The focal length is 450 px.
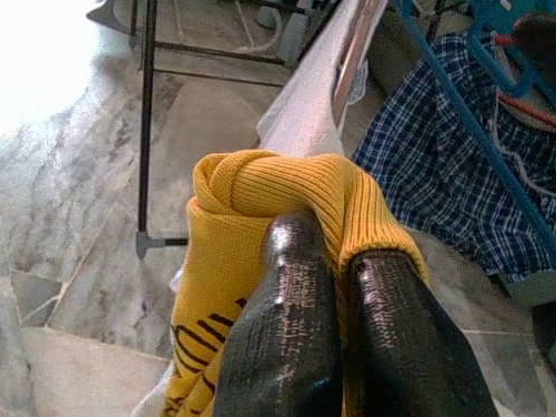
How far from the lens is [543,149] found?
491mm

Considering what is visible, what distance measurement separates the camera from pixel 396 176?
602mm

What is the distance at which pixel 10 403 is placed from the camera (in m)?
0.730

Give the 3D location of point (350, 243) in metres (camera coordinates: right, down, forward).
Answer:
(0.013, 0.006, 0.077)

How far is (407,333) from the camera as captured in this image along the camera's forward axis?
0.060m

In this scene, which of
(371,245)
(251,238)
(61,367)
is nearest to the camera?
(371,245)

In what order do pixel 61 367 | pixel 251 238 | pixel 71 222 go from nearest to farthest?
pixel 251 238 < pixel 61 367 < pixel 71 222

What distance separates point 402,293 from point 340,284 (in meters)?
0.013

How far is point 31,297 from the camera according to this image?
844mm

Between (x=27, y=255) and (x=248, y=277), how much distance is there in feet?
2.999

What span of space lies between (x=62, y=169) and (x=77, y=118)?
0.587ft

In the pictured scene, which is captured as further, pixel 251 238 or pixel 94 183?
pixel 94 183

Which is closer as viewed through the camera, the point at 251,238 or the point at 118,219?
the point at 251,238

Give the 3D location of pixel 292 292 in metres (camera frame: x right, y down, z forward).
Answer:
(0.002, 0.013, 0.067)

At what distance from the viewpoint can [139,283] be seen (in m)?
0.920

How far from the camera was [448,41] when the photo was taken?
1.644 feet

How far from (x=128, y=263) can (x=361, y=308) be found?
3.074 ft

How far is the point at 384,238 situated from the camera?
76 millimetres

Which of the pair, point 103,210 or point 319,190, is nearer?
point 319,190

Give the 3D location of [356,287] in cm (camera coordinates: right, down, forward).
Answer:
(1.2, 1.2, 6.9)

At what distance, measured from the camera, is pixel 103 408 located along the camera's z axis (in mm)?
763

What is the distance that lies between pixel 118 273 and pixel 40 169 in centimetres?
31.9

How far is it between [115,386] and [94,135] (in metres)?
0.622
